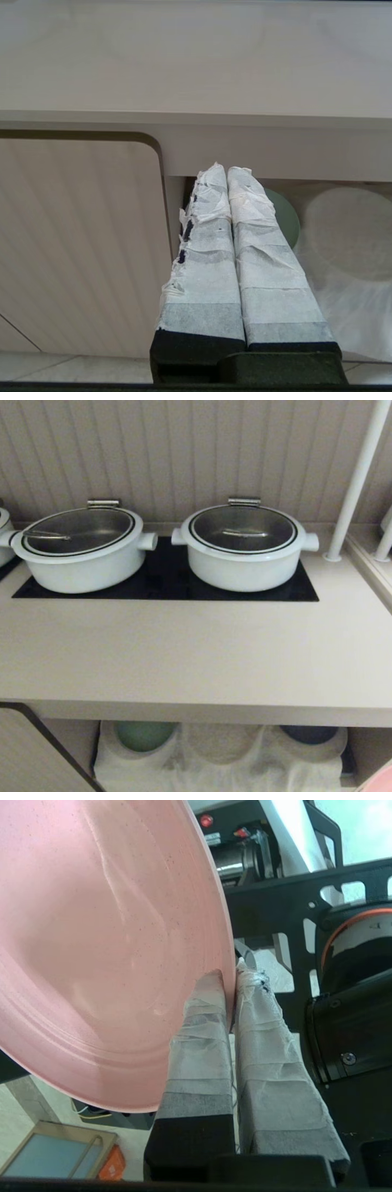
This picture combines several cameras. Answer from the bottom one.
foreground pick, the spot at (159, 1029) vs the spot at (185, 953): spot at (185, 953)
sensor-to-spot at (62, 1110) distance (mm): 2443
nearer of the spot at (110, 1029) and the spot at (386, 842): spot at (110, 1029)
